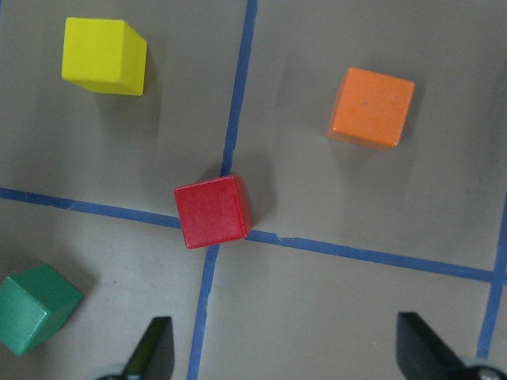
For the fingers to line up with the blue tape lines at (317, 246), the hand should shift 42mm right.
